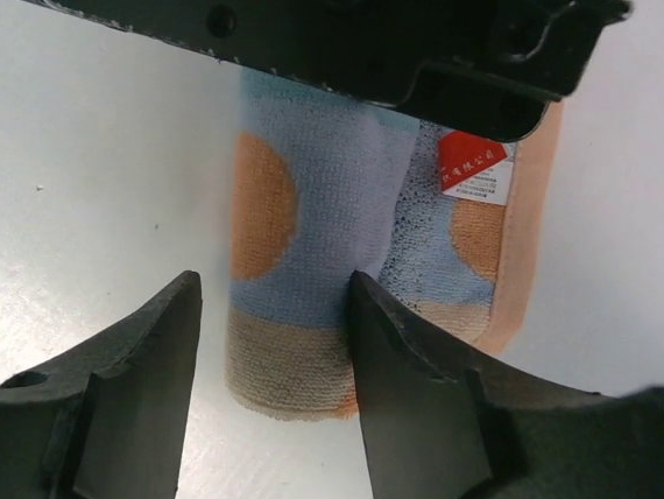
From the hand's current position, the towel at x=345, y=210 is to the right.
